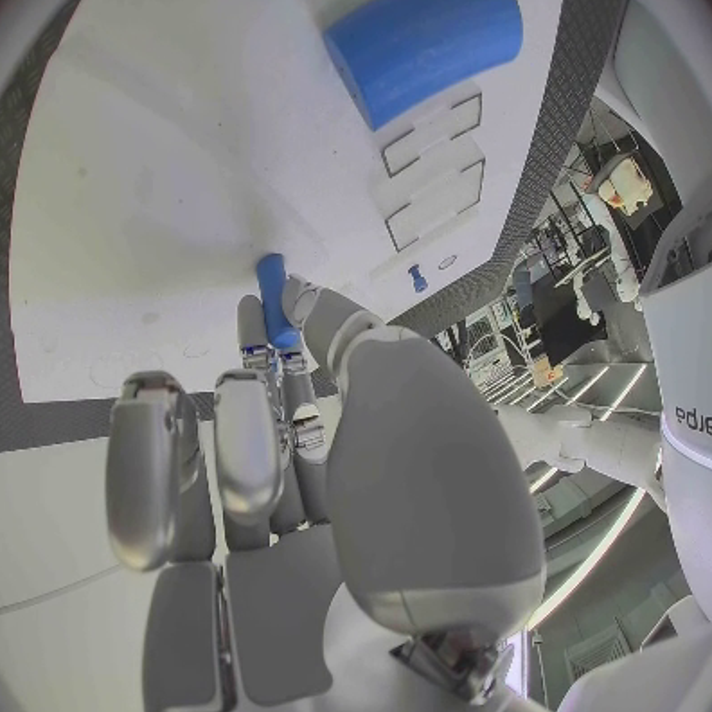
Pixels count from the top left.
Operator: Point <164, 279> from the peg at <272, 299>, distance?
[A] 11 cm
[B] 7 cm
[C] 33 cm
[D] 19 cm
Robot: B
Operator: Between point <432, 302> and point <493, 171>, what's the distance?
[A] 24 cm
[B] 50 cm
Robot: A
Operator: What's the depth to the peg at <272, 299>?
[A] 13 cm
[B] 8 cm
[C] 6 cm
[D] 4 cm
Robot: A
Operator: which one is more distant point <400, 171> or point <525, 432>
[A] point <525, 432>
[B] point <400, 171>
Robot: A
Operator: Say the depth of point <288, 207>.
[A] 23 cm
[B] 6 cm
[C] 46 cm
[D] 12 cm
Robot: D
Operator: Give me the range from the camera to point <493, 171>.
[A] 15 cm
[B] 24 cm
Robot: A
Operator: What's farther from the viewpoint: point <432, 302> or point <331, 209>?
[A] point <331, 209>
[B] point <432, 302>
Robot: B
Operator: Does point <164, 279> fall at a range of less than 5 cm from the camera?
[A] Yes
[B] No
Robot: B
